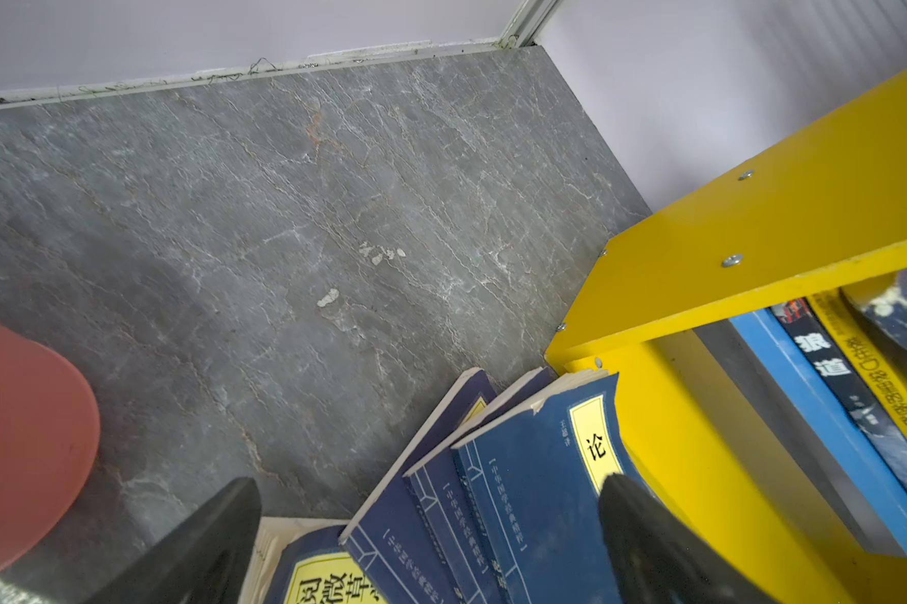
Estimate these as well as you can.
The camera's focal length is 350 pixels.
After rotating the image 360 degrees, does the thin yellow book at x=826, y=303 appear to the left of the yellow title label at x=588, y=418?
no
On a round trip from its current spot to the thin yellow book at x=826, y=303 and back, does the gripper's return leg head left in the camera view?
yes
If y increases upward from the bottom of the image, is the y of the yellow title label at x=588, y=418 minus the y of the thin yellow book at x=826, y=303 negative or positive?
negative
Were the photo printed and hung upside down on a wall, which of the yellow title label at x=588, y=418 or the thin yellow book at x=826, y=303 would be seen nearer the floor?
the thin yellow book
